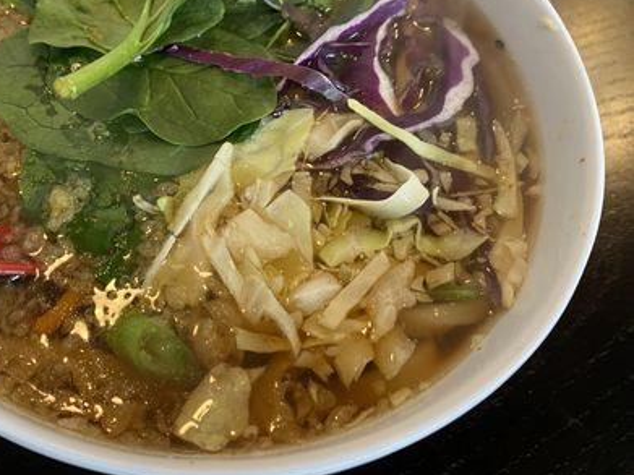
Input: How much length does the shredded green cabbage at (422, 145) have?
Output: 3.7 centimeters
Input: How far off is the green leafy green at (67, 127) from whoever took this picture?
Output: 28.5 centimeters
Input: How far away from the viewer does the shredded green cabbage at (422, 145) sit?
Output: 28.6 centimeters
